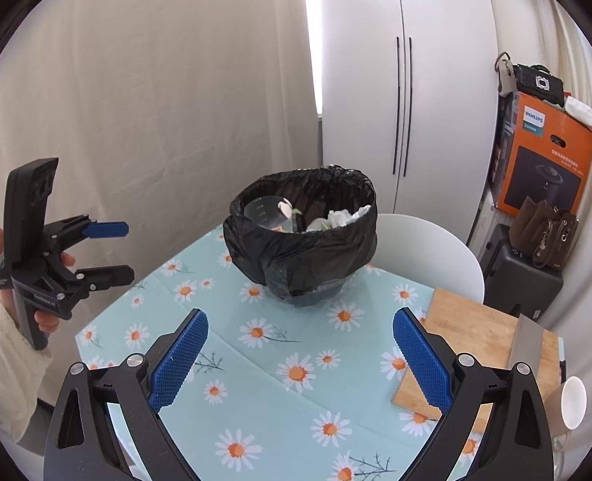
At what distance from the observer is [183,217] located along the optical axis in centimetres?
80.0

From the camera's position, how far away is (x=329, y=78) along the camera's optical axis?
44.29 inches

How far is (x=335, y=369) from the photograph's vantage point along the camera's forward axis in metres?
0.323

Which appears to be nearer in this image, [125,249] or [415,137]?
[125,249]

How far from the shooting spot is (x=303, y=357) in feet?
1.134

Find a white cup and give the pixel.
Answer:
[573, 403]

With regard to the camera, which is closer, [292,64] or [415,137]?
[292,64]

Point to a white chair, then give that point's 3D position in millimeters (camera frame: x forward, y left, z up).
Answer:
(433, 251), at (487, -320, -24)

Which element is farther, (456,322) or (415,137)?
(415,137)

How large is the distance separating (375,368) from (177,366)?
33.0 centimetres

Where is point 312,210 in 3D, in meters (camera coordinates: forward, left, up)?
(0.526, -0.037, 0.066)

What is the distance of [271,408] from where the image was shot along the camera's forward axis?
0.276 meters

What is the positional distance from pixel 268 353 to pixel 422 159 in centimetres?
120.2

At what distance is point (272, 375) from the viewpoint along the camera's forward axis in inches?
12.65

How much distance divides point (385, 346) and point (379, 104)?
1.194 metres

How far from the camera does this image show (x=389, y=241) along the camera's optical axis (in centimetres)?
55.1

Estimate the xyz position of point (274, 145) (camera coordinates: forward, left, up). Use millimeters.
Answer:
(1074, 102, 458)

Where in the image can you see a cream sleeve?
[10, 359]

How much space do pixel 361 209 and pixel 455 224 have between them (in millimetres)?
1129

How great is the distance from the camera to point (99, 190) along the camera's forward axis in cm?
50.3
